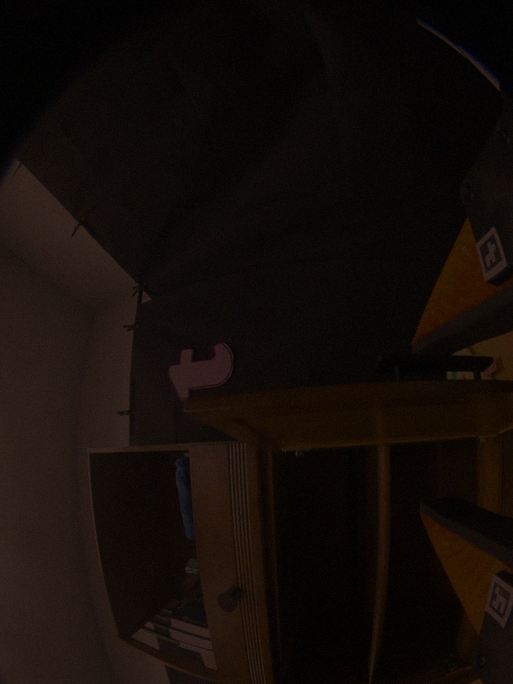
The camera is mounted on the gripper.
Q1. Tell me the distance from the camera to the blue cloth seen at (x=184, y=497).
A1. 0.538 meters from the camera.

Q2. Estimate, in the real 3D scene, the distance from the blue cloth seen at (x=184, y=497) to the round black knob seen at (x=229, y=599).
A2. Roughly 0.236 meters.

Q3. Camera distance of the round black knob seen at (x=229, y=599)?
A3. It's about 0.369 meters away.

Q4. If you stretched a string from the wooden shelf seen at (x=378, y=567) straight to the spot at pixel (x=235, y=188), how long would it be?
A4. approx 1.107 meters

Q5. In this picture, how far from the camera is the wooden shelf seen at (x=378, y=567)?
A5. 0.381 meters, roughly.

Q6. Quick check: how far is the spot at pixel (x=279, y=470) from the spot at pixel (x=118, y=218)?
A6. Approximately 1.112 meters.

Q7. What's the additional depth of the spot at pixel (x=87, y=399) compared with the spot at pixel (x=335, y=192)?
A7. It's 1.509 meters farther away.

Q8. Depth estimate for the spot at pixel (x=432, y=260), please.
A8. Roughly 0.885 meters.

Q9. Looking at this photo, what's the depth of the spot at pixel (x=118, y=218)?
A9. The spot at pixel (x=118, y=218) sits about 0.986 meters away.

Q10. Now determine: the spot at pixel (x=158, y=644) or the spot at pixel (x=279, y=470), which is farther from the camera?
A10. The spot at pixel (x=158, y=644) is the farther one.

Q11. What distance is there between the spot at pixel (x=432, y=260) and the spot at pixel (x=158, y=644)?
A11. Roughly 1.983 meters in a straight line.

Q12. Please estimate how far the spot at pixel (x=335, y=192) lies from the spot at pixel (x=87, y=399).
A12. Looks like 2.684 meters.

